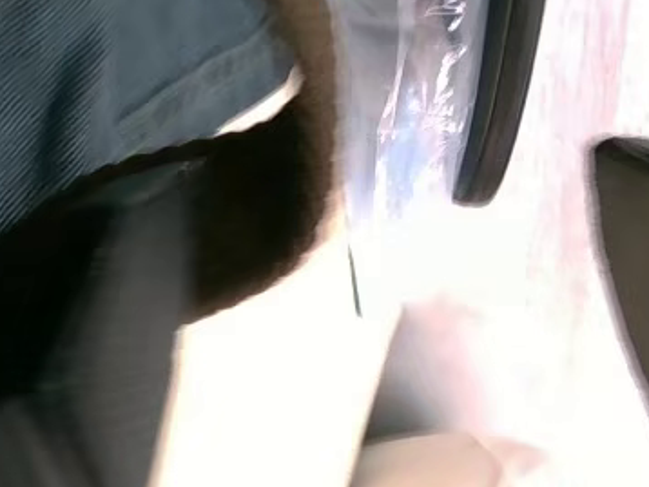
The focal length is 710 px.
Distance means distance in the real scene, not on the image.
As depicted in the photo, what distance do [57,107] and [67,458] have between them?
10.0 cm

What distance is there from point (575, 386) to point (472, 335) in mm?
138

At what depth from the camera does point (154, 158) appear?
0.325 ft

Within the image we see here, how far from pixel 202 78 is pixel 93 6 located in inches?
2.74

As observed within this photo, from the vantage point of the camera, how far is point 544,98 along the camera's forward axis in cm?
58.5

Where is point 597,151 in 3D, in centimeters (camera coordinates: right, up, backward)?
(3.8, 1.3, -9.6)

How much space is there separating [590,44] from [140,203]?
566 mm

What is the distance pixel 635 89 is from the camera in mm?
581

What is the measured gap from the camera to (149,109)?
20.5cm

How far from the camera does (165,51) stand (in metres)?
0.206

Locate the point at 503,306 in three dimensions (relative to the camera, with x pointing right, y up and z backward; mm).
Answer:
(171, -60, -685)

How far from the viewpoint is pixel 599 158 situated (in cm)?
9.5

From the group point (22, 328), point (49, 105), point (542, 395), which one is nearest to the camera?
point (22, 328)

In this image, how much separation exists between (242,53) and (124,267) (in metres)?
0.186

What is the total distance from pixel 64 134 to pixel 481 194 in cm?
40.4

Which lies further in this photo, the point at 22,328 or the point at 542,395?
the point at 542,395

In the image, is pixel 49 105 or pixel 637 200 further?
pixel 49 105

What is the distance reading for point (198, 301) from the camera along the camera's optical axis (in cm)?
10.0

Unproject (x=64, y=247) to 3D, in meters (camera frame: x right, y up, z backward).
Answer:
(-0.026, 0.000, -0.072)

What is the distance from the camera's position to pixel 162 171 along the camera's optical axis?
9.1 cm

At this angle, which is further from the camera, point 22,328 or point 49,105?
point 49,105

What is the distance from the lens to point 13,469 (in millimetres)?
66

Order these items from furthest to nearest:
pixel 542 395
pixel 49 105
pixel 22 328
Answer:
pixel 542 395
pixel 49 105
pixel 22 328
